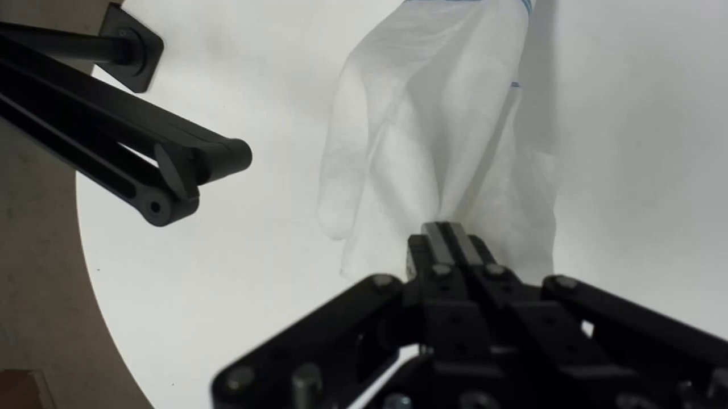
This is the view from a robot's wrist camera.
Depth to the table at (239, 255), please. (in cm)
Estimated at 54.3 centimetres.
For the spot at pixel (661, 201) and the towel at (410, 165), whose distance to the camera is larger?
It would be the spot at pixel (661, 201).
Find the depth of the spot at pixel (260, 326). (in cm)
56.3 centimetres or so.
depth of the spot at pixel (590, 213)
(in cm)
I'd estimate 41.1 centimetres.
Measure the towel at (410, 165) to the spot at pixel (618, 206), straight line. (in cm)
Around 32.0 centimetres, point to point.
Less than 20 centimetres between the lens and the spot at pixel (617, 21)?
no
